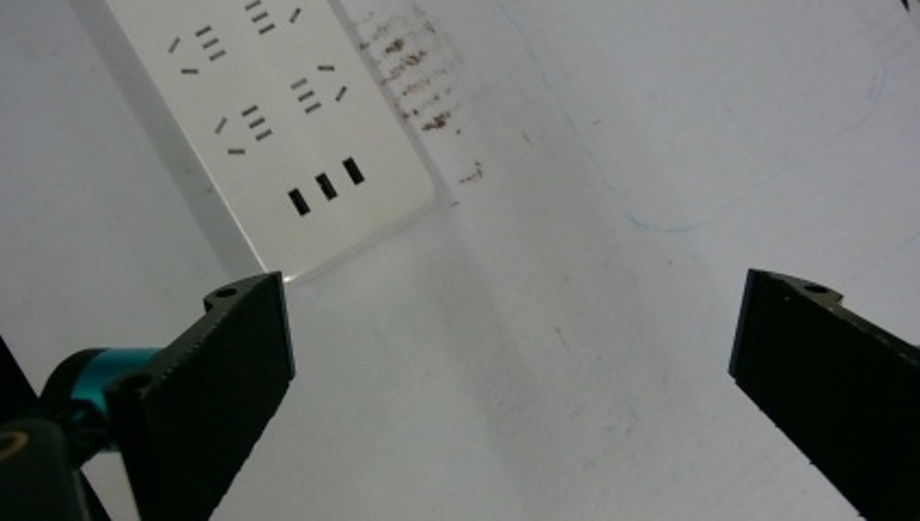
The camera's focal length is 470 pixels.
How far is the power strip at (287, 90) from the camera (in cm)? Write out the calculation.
Real span ~ 8.7 cm
Edges: (191, 148), (357, 49)
Span in the image = sqrt((357 - 191)**2 + (148 - 49)**2) = 193 px
Depth = focal length * real span / span in the image = 470 * 8.7 / 193 = 21.2 cm
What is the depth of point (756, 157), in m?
0.25
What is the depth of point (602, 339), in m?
0.25
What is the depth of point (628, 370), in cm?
24.6
